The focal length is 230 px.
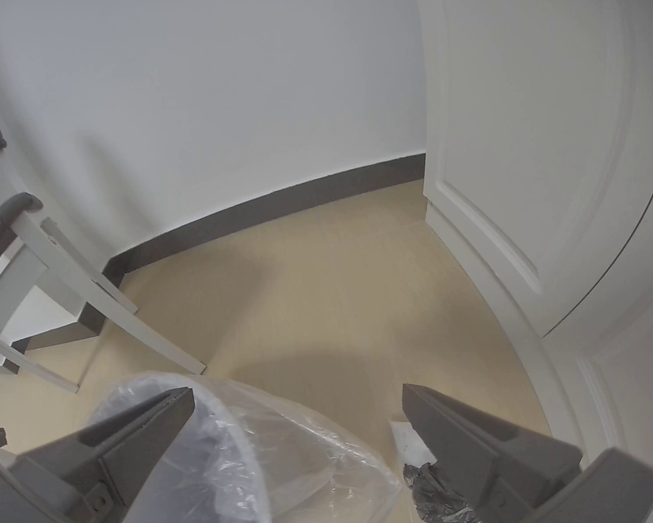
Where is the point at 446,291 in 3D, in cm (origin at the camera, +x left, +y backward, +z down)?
(-25.0, -44.7, 5.7)

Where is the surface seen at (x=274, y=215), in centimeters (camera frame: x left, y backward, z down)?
(16.4, -71.5, -14.8)

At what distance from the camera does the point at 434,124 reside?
386 millimetres

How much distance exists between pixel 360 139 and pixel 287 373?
2.037ft

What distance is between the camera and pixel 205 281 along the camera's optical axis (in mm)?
582

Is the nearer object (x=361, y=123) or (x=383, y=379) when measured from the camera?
(x=383, y=379)

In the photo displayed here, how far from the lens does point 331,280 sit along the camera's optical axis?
51.4 cm

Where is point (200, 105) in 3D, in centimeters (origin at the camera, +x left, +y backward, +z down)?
(29.4, -44.5, -39.0)

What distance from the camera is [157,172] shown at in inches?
20.42

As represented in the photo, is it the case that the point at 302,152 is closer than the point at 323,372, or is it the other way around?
the point at 323,372

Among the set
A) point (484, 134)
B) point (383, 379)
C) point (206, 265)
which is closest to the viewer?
point (484, 134)

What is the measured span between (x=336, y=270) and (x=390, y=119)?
0.45m

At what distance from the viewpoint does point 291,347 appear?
1.367ft

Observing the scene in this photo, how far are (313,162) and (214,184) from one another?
0.29 m

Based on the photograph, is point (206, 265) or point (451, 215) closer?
point (451, 215)

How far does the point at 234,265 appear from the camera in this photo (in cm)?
61.0

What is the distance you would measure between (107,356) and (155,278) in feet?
0.98

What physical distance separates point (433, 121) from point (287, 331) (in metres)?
0.50

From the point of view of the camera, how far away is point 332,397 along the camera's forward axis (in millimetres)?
345

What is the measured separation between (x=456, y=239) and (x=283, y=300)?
0.40 m

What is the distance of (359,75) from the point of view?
48.8 cm

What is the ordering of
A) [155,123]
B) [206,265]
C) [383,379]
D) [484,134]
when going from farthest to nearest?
1. [206,265]
2. [155,123]
3. [383,379]
4. [484,134]

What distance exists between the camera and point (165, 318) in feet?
1.68
